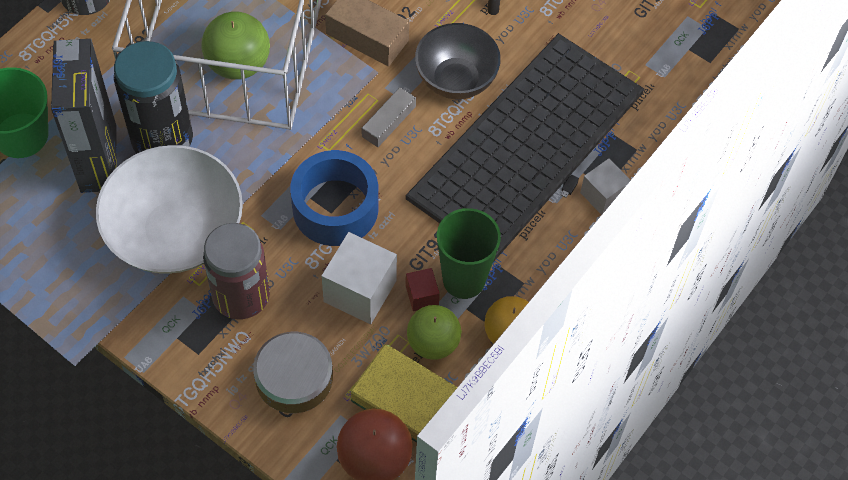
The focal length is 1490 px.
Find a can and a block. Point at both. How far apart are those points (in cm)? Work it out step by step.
Can: pixel (293, 372), depth ≈ 159.8 cm
Block: pixel (359, 278), depth ≈ 162.0 cm
Difference in the image plane ≈ 12.2 cm
Depth difference = 162.0 - 159.8 = 2.2 cm
Total distance = sqrt(difference in the image plane^2 + depth difference^2) = sqrt(12.2^2 + 2.2^2) = 12.4 cm
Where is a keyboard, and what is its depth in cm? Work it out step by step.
Pixel: (528, 139)
Opposite edges: (486, 110), (565, 179)
Apparent size = sqrt((565 - 486)^2 + (179 - 110)^2) = 105 px
Real size ≈ 13.0 cm
Distance from the camera = focal length * real size / apparent size = 1490 * 13.0 / 105 = 184.5 cm
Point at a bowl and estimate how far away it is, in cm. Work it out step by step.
Pixel: (457, 60)
Opposite edges: (420, 42), (493, 78)
Apparent size = sqrt((493 - 420)^2 + (78 - 42)^2) = 81 px
Real size ≈ 9.8 cm
Distance from the camera = focal length * real size / apparent size = 1490 * 9.8 / 81 = 180.3 cm
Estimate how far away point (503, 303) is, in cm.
162.5
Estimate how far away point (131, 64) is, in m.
1.639
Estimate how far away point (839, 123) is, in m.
2.125
